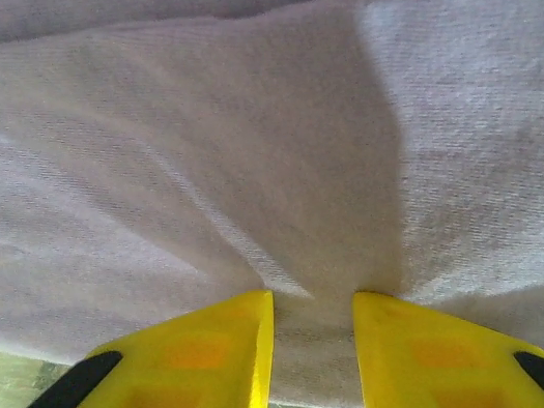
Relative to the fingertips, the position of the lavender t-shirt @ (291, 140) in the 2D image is higher.
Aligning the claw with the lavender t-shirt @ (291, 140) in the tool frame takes 0.00 metres left and 0.04 metres up.
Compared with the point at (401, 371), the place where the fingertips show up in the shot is higher.
